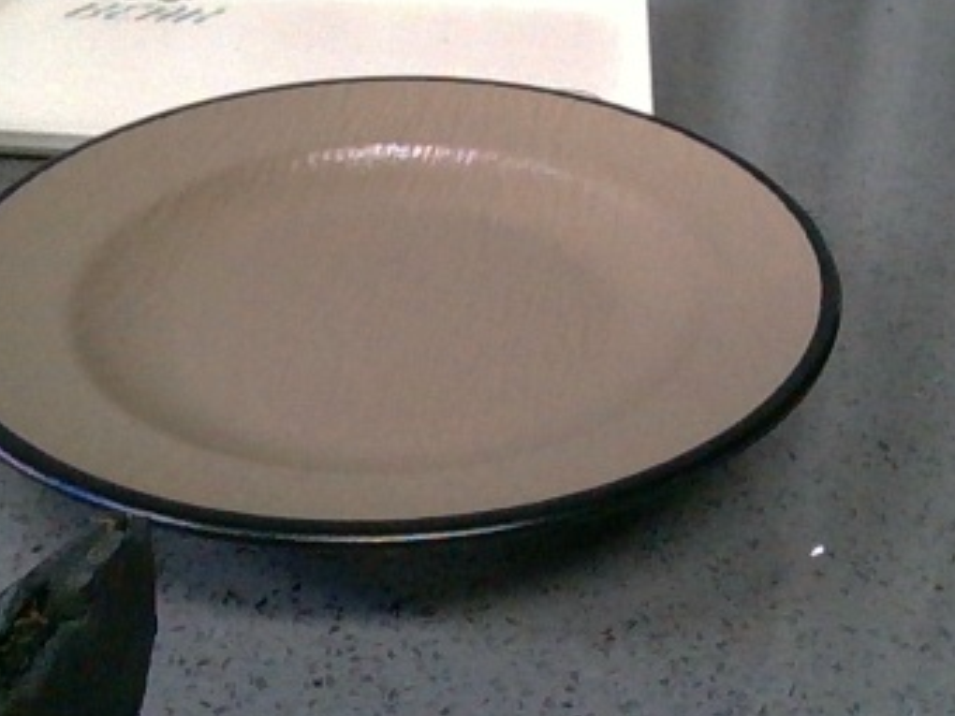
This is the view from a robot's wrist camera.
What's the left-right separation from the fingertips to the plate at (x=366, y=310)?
Left by 1.7 inches
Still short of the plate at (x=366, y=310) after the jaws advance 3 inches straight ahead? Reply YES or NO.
YES
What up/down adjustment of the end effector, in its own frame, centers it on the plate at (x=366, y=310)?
Down by 3.5 inches
